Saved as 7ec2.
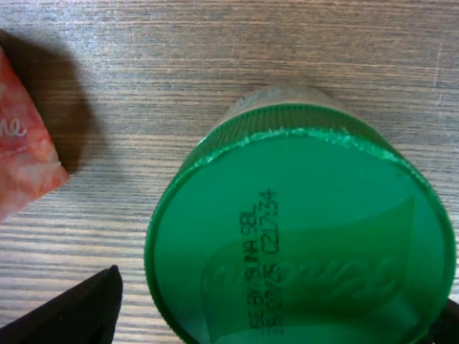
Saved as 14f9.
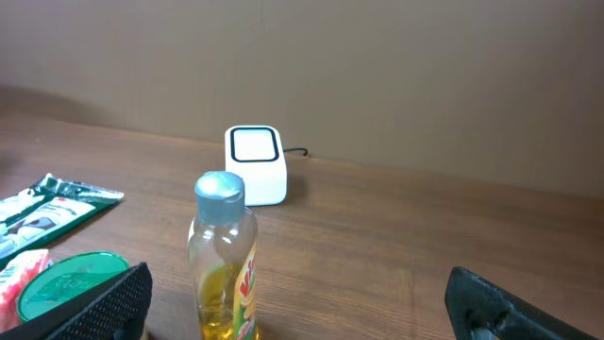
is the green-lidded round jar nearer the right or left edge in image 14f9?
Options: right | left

left

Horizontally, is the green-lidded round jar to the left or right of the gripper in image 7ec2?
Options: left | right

right

